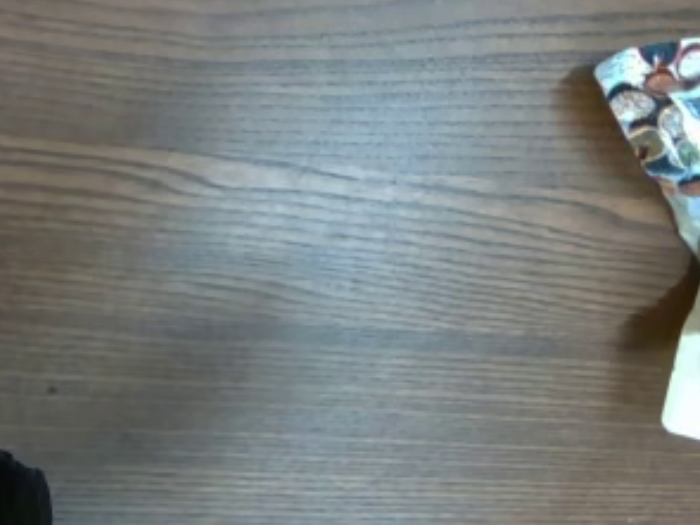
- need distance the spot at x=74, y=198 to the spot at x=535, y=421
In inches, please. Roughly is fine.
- Approximately 9 in.
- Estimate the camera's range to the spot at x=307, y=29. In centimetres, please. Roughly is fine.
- I'd estimate 34 cm.
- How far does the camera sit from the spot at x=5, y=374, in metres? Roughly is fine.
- That's 0.33 m.
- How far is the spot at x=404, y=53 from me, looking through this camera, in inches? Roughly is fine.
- Close to 14 in.
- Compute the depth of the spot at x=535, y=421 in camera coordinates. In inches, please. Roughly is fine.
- The depth is 15 in.
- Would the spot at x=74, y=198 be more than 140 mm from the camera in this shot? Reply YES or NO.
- YES
